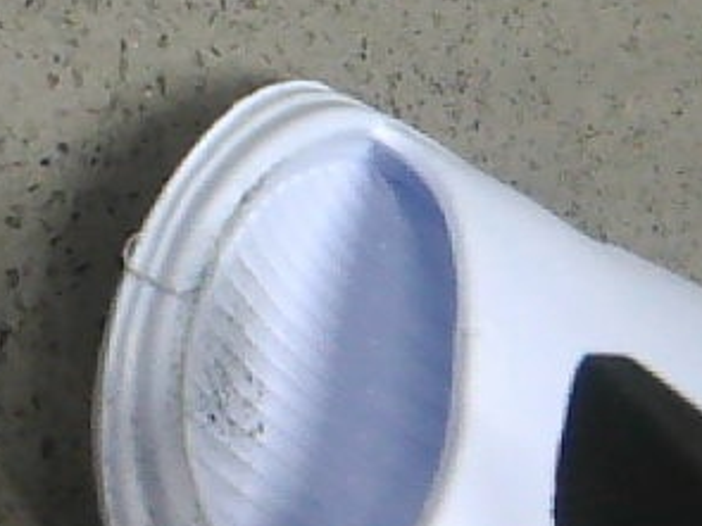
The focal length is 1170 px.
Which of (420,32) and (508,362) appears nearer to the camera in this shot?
(508,362)

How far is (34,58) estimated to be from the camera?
178mm

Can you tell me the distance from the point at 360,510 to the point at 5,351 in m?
0.06

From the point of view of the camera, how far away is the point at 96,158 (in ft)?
0.61

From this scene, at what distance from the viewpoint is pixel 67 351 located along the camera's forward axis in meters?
0.18

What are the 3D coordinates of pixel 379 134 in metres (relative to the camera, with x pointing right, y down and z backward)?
(0.005, -0.022, -0.205)

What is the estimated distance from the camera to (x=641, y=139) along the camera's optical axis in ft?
1.11

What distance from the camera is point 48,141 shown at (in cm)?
17.9

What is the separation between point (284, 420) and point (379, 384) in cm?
2.2

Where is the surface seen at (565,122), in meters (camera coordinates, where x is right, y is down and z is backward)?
(0.055, -0.036, -0.307)

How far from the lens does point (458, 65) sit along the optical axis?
0.27 metres

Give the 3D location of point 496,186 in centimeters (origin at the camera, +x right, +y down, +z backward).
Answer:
(2.6, -1.4, -21.6)

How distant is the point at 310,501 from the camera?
0.609ft

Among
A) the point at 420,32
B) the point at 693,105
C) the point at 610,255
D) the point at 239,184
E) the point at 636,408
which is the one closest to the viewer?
the point at 636,408

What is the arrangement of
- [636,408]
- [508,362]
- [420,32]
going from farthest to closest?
[420,32] > [508,362] > [636,408]

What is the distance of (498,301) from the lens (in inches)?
7.68

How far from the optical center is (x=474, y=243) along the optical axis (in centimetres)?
19.8

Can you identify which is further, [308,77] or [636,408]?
[308,77]

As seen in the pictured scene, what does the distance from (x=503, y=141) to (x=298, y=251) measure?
10.1cm

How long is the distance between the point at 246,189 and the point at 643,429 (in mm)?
82

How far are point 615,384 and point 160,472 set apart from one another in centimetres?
6.6

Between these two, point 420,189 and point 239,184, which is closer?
point 239,184

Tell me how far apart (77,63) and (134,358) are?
56 mm
